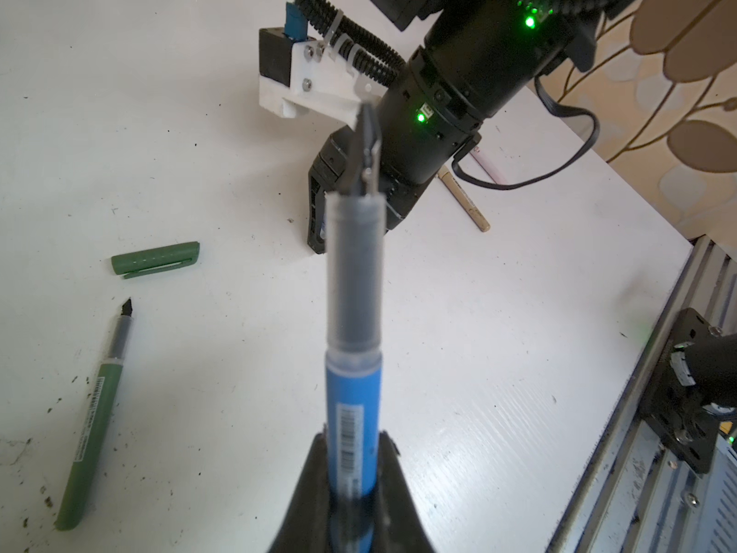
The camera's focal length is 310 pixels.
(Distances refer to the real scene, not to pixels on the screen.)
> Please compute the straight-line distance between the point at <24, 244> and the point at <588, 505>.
It's about 47.0 centimetres.
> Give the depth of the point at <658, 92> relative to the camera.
The point at <658, 92> sits about 51.7 centimetres away.
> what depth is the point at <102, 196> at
About 23.9 centimetres from the camera.
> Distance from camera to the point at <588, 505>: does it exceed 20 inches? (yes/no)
No.
